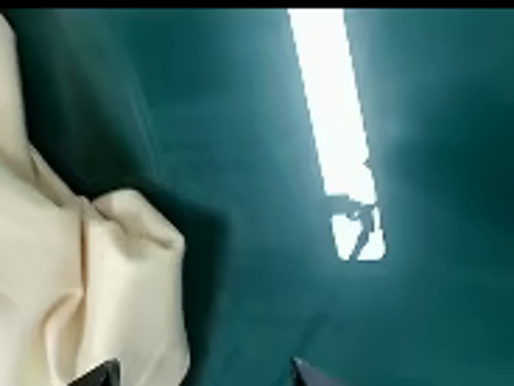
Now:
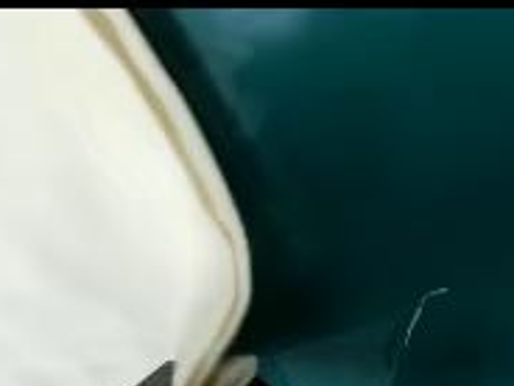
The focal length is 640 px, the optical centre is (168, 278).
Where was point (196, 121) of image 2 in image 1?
out of view
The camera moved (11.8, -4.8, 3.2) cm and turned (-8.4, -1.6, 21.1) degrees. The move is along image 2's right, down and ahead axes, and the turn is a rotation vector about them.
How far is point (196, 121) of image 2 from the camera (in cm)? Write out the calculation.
In image 1: out of view, so can't triangulate
Depth by eye ≈ 14.6 cm
